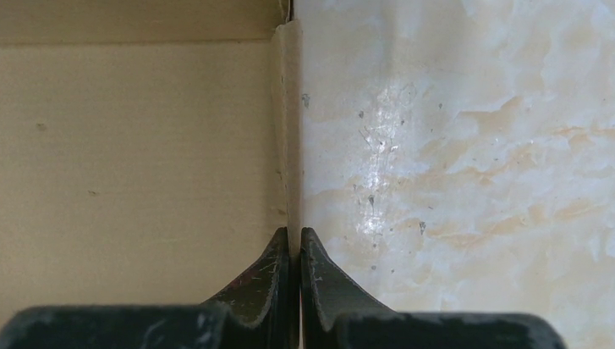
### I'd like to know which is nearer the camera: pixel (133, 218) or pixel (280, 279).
Going with pixel (280, 279).

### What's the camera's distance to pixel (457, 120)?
That's 6.6 in.

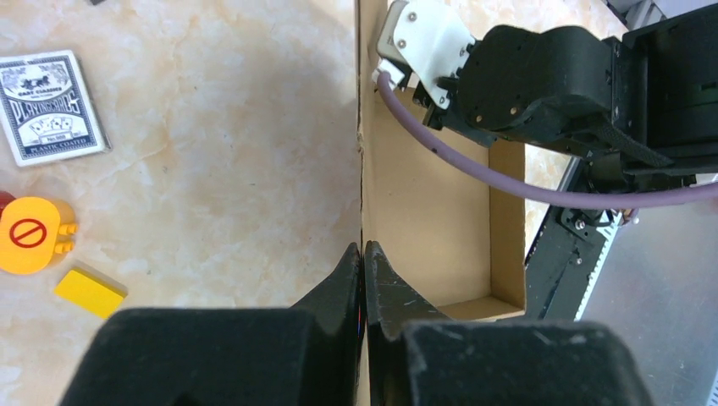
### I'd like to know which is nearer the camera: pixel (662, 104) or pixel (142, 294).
Going with pixel (662, 104).

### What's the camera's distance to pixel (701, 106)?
That's 7.2 in.

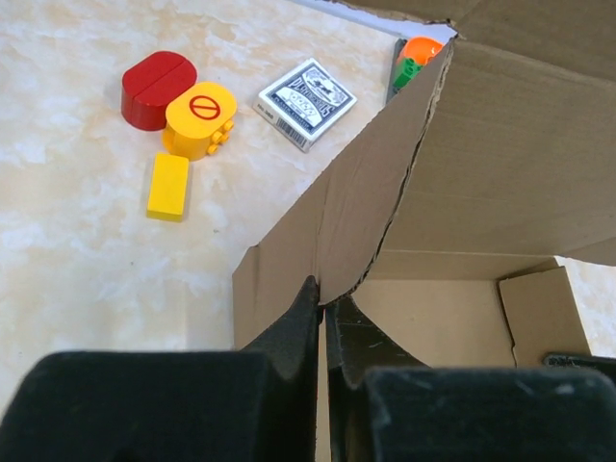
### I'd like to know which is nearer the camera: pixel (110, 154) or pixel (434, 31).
Going with pixel (110, 154).

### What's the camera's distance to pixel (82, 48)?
That's 13.5 in.

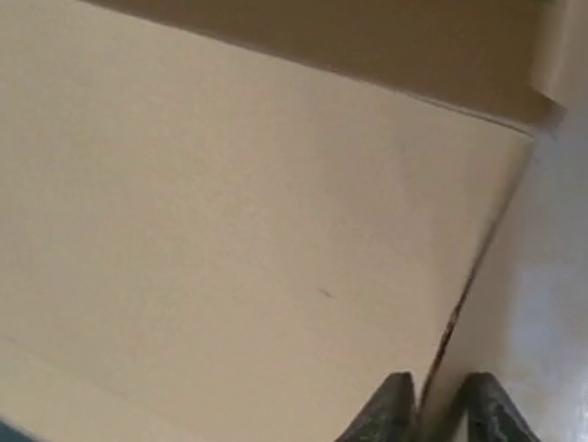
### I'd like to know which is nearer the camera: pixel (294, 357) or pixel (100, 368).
Going with pixel (294, 357).

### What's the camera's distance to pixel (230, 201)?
That's 8.4 in.

